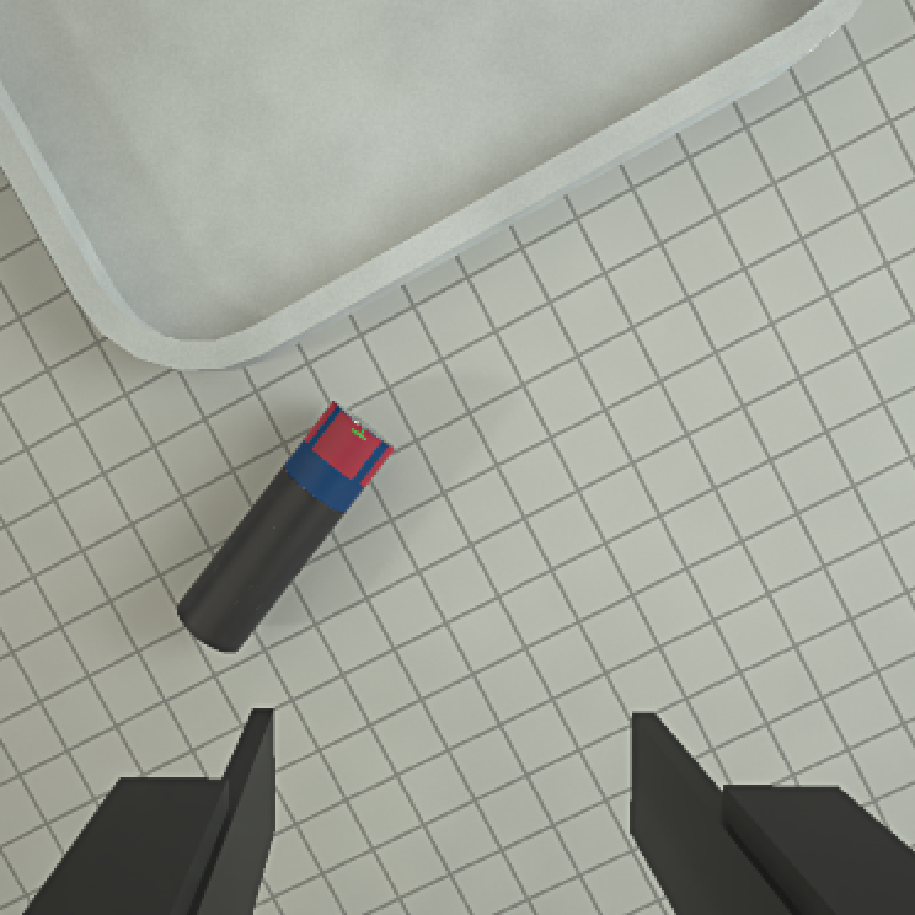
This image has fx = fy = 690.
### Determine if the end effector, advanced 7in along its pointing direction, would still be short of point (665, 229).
No.

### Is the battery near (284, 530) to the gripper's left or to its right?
left

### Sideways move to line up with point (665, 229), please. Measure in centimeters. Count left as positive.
-6.4

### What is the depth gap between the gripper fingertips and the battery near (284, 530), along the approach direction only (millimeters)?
62

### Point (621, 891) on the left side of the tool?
No.

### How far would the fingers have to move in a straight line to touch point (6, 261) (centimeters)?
17.6

